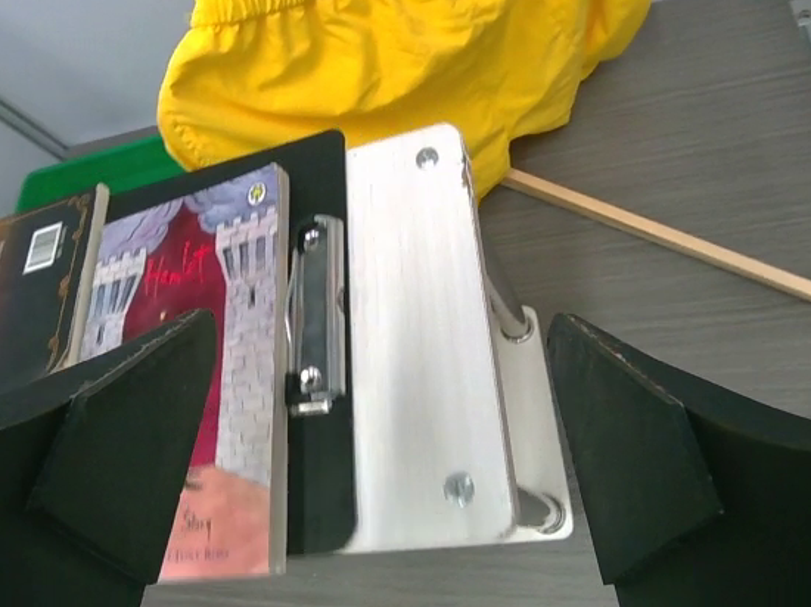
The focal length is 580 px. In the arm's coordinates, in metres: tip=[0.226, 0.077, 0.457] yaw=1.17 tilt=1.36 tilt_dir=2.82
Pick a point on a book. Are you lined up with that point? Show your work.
Book: at (207, 248)
Going straight down, the gripper lands at: (474, 407)
Error right in the picture ≈ -0.138 m
Error up in the picture ≈ 0.092 m
Picture right, in the arm's axes = (cos(yaw), sin(yaw)) = (cos(1.17), sin(1.17)) = (0.390, 0.921)
Picture up, in the arm's axes = (-sin(yaw), cos(yaw)) = (-0.921, 0.390)
Move = error right × picture right + error up × picture up = -0.138 × (0.390, 0.921) + 0.092 × (-0.921, 0.390) = (-0.139, -0.091) m
New position = tip + move = (0.226, 0.077) + (-0.139, -0.091) = (0.087, -0.014) m
Distance to move = √((-0.139)² + (-0.091)²) = 0.166 m
Lined up (within 0.02 m)? 0.166 ≥ 0.02, so no
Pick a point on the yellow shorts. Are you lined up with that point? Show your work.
Yellow shorts: at (372, 19)
Going straight down, the gripper lands at: (474, 407)
Error right in the picture ≈ -0.064 m
Error up in the picture ≈ 0.284 m
Picture right, in the arm's axes = (cos(yaw), sin(yaw)) = (cos(1.17), sin(1.17)) = (0.390, 0.921)
Picture up, in the arm's axes = (-sin(yaw), cos(yaw)) = (-0.921, 0.390)
Move = error right × picture right + error up × picture up = -0.064 × (0.390, 0.921) + 0.284 × (-0.921, 0.390) = (-0.287, 0.052) m
New position = tip + move = (0.226, 0.077) + (-0.287, 0.052) = (-0.061, 0.129) m
Distance to move = √((-0.287)² + 0.052²) = 0.292 m
Lined up (within 0.02 m)? 0.292 ≥ 0.02, so no
